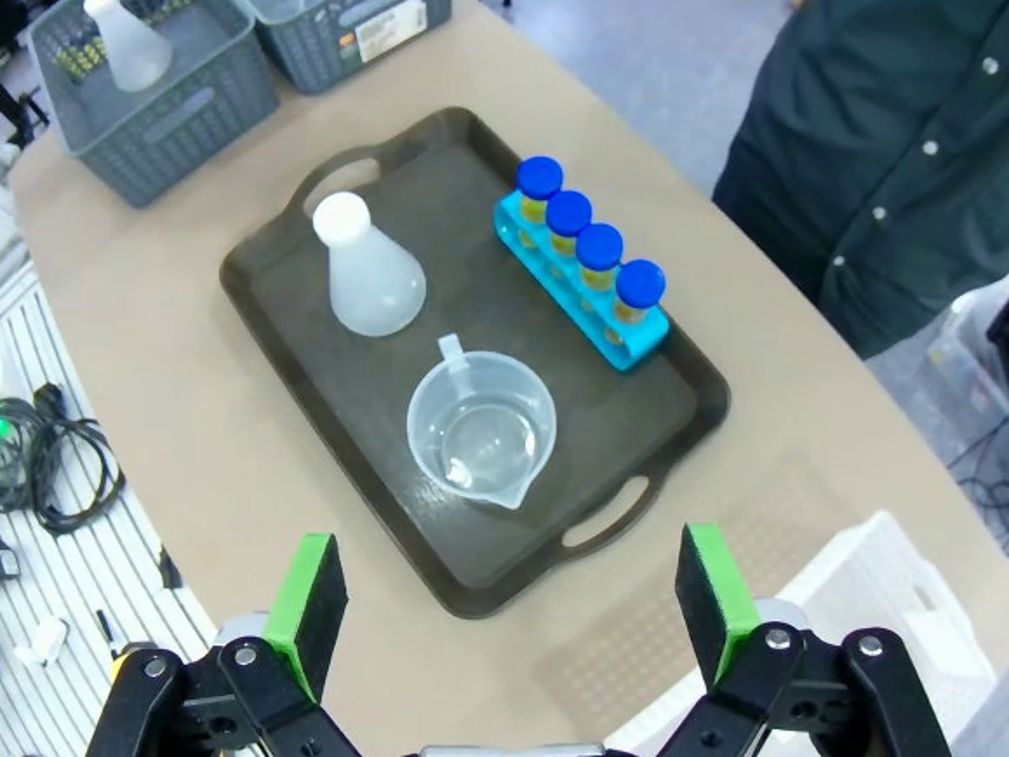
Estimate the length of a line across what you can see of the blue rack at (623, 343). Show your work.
True size ≈ 17.3 cm
Edge pixels: (501, 202), (650, 351)
Size in pixels = √((650 − 501)² + (351 − 202)²) = 211 px
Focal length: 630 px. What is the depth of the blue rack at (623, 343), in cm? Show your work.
Depth = focal length × true size / size in pixels = 630 × 17.3 / 211 = 51.7 cm
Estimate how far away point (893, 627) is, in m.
0.442
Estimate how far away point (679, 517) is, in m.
0.492
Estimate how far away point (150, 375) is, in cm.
53.9
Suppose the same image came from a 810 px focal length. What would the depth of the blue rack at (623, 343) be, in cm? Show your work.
Depth = focal length × true size / size in pixels = 810 × 17.3 / 211 = 66.4 cm
